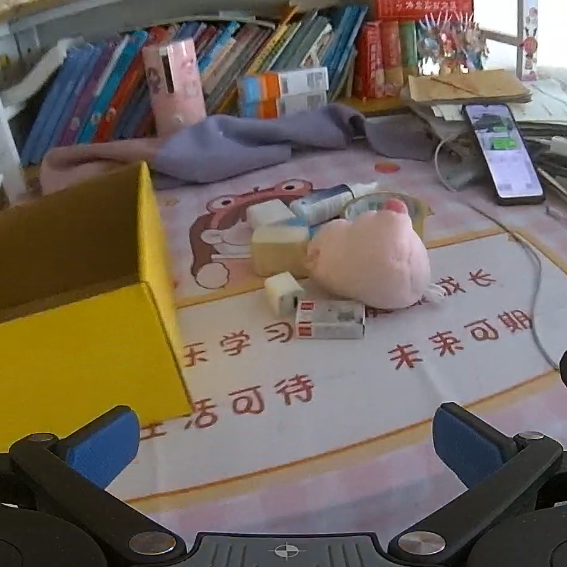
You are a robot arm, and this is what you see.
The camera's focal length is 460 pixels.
Input: To grasp the pink plush toy, what opening width is needed? Measure in cm. Number only.
Output: 9
Input: Can you measure the yellow box near <35, 315> to the pink plush toy near <374, 260>? Measure in cm. Number only.
Output: 24
Input: i need the depth for the yellow box
Measure in cm. Number only.
Output: 23
